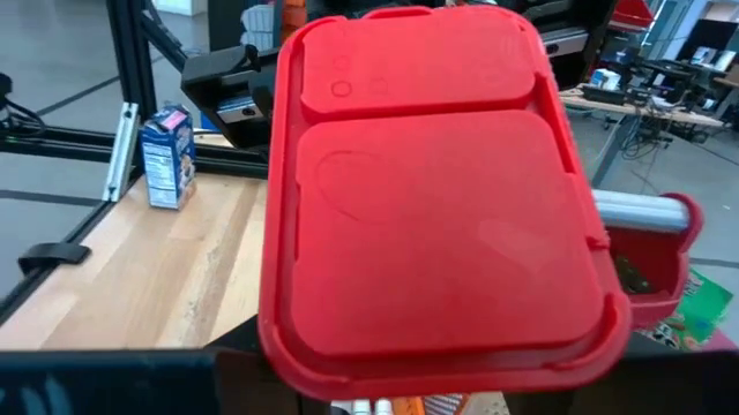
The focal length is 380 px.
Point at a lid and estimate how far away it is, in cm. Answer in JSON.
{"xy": [442, 289], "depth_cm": 5.0}
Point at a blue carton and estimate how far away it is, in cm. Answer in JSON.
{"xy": [168, 142], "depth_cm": 41.4}
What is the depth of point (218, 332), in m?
0.34
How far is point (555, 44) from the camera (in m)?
0.17
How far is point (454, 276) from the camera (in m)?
0.05
